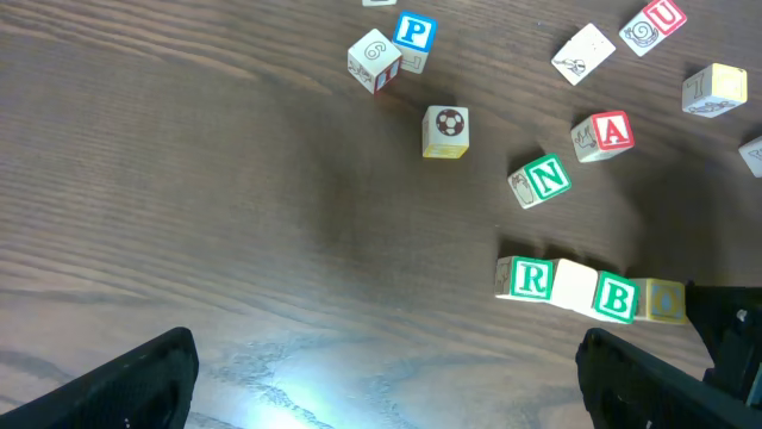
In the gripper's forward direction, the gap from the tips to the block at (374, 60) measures twenty-four centimetres.
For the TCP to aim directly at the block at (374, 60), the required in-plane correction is one centimetre to the left and five centimetres up.
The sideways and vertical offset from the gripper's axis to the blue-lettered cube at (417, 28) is three centimetres to the right and seven centimetres up.
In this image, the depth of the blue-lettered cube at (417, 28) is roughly thirty centimetres.
